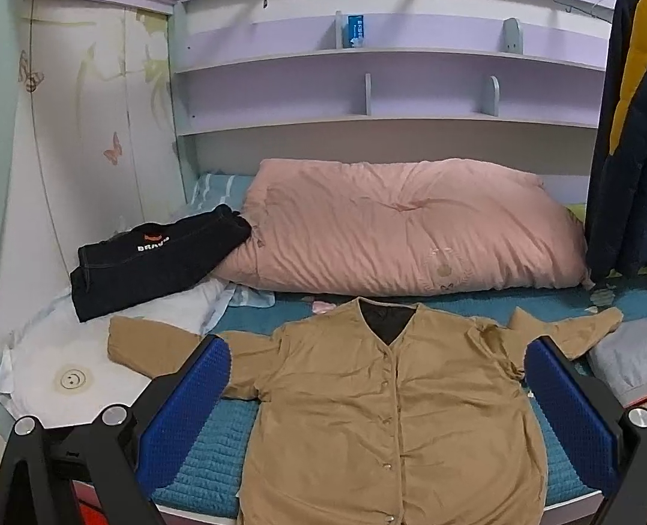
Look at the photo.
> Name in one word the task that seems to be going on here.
Folding
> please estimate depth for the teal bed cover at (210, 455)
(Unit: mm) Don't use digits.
Five hundred forty-five millimetres
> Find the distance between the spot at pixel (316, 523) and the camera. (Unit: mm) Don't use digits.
Four hundred twenty millimetres
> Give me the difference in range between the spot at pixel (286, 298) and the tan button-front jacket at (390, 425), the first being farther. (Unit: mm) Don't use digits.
Four hundred four millimetres
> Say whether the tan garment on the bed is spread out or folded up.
The tan garment is spread out flat with its sleeves extended.
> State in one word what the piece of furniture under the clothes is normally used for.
Sleeping
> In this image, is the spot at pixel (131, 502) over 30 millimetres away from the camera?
Yes
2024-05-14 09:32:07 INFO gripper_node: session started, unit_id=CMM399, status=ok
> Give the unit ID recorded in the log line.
The unit ID is CMM399.
